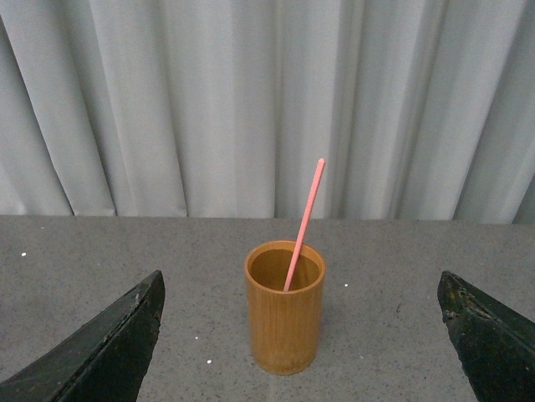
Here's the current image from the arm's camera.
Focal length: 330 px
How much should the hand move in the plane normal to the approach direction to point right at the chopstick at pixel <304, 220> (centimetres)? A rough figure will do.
The gripper should go 3 cm right and 13 cm down.

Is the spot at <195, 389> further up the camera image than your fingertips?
No.

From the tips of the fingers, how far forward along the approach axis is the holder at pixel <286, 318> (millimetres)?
150 mm along the approach axis.

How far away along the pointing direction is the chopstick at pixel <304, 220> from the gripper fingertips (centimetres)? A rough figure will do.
Close to 23 cm.

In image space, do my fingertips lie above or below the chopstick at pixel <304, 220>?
The fingertips appear below the chopstick at pixel <304, 220> in the photo.

